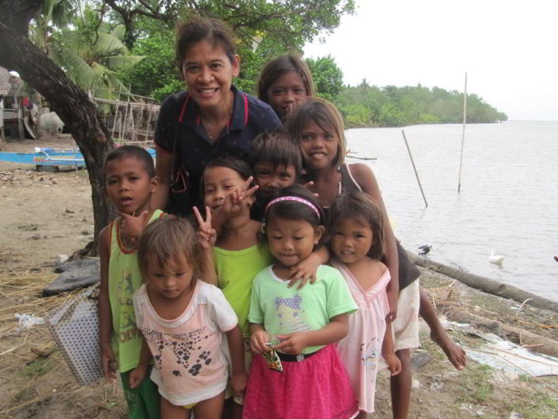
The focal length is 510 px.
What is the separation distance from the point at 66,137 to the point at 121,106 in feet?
18.2

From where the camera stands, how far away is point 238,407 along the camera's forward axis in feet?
7.07

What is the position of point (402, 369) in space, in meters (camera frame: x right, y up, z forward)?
(0.61, -0.79, 2.53)

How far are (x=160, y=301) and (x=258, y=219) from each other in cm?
56

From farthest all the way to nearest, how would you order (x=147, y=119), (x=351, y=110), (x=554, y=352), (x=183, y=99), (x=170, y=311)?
(x=351, y=110)
(x=147, y=119)
(x=554, y=352)
(x=183, y=99)
(x=170, y=311)

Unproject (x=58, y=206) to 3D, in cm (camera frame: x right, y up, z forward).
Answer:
(-468, 5, 1091)

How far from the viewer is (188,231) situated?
1.95 metres

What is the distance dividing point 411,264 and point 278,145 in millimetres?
934

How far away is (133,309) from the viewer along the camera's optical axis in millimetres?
2171

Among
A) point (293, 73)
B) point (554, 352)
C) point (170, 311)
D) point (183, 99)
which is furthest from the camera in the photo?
point (554, 352)

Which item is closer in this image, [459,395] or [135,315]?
[135,315]

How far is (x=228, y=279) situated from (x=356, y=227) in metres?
0.56

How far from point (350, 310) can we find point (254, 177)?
2.27 feet

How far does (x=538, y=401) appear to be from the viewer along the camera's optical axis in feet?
10.4

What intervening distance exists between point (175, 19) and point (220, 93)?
4.10m

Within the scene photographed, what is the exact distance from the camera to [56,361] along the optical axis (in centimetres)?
359

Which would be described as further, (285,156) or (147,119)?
(147,119)

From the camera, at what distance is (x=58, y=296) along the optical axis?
478 cm

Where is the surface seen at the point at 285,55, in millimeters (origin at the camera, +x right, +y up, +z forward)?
(40, 891, 2984)

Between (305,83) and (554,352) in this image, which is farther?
(554,352)

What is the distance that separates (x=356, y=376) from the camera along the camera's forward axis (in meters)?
2.17

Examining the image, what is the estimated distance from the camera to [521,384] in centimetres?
343

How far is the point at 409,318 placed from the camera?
2517 millimetres
